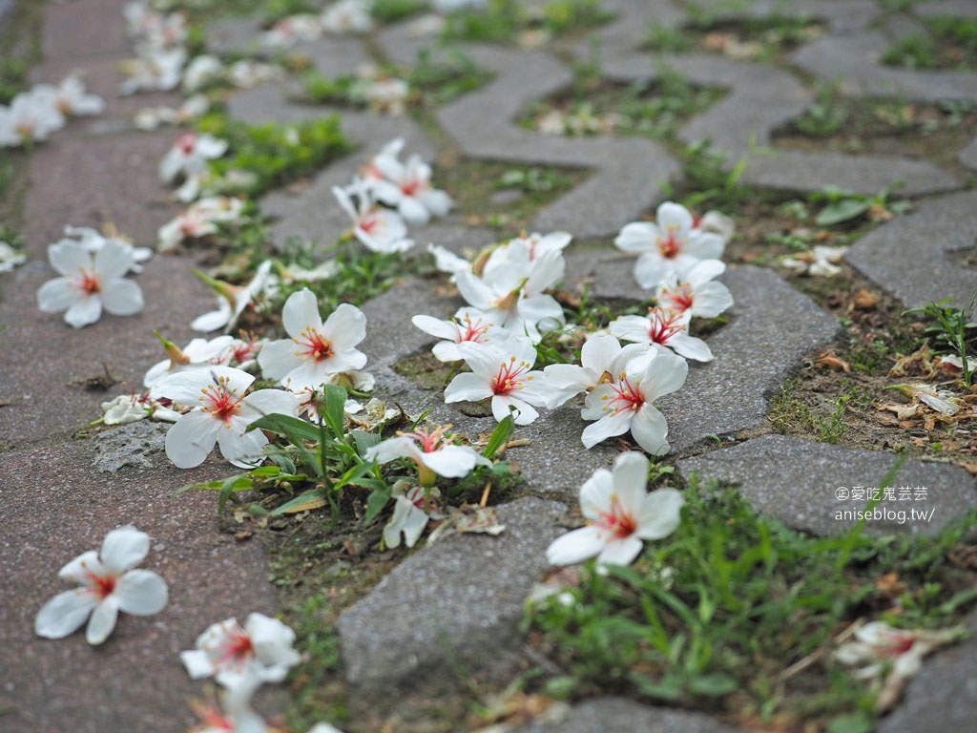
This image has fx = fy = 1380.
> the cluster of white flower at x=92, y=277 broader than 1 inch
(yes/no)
yes
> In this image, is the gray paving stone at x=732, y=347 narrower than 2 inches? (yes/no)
no
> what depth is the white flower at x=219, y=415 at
19.9 inches
